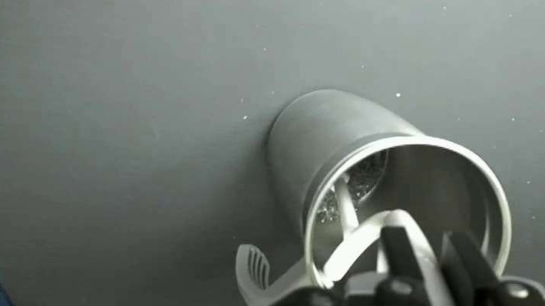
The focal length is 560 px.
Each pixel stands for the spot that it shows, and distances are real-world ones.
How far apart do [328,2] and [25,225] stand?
282mm

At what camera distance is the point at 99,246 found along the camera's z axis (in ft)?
1.464

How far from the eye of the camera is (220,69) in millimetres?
434

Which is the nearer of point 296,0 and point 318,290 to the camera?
point 318,290

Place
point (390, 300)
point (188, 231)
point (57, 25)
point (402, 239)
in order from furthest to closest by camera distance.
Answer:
point (188, 231)
point (57, 25)
point (402, 239)
point (390, 300)

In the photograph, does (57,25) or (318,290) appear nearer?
(318,290)

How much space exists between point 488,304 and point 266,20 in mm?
342

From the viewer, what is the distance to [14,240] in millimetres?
442

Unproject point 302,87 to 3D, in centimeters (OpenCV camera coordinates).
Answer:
(2.3, -5.1, 44.1)

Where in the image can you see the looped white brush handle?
[362,240]

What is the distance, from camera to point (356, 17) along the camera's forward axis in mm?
435

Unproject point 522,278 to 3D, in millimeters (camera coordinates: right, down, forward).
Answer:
(224, 111, 479)

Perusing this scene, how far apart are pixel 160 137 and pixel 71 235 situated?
102 mm

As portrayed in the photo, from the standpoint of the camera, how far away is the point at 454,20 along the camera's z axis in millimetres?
441

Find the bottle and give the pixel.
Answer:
[324,120]

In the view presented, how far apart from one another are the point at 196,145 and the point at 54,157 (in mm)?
103

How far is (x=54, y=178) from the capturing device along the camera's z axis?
17.20 inches

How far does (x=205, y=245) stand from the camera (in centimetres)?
45.2

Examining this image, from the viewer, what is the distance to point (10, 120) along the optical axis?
1.407ft
